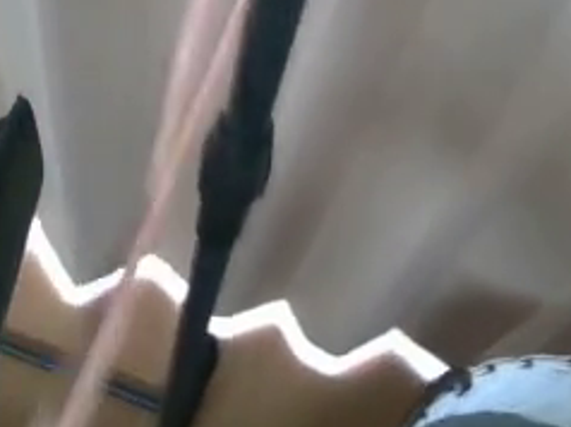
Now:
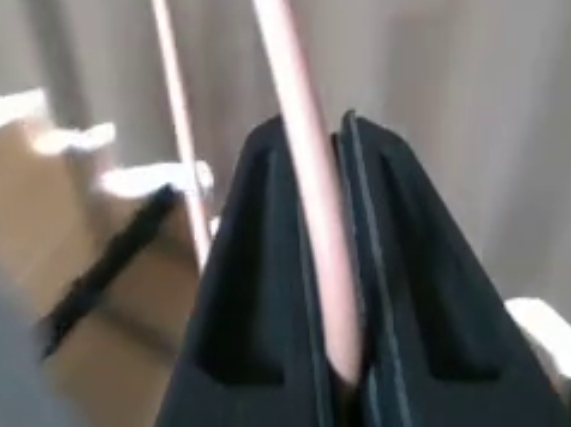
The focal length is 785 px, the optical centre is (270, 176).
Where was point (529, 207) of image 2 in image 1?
[110, 179]
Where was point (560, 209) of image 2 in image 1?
[141, 180]
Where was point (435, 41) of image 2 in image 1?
out of view
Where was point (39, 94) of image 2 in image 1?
out of view
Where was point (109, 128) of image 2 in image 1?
out of view
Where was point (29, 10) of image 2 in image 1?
out of view
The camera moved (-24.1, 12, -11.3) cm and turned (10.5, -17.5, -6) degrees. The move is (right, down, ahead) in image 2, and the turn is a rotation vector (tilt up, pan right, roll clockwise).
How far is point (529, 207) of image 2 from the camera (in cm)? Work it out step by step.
Same point in image 1: (110, 179)
Lens distortion: small
Without the rotation = (110, 179) rotated by (-10.5, 17.5, 6) degrees = (345, 320)
Shift in x = 345 − 529 = -184 px
Pixels from centre = 345 − 270 = 75 px
Depth = (focal length × move right − pixels from centre × move ahead) / shift = (785 × (-24.1) − 75 × (-11.3)) / (-184) = (-18918.5 − (-847.5)) / (-184) = -18071 / (-184) = 98.2 cm
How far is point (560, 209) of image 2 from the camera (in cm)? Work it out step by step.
Same point in image 1: (141, 180)
Lens distortion: small
Without the rotation = (141, 180) rotated by (-10.5, 17.5, 6) degrees = (375, 325)
Shift in x = 375 − 560 = -185 px
Pixels from centre = 375 − 270 = 105 px
Depth = (focal length × move right − pixels from centre × move ahead) / shift = (785 × (-24.1) − 105 × (-11.3)) / (-185) = (-18918.5 − (-1186.5)) / (-185) = -17732 / (-185) = 95.8 cm
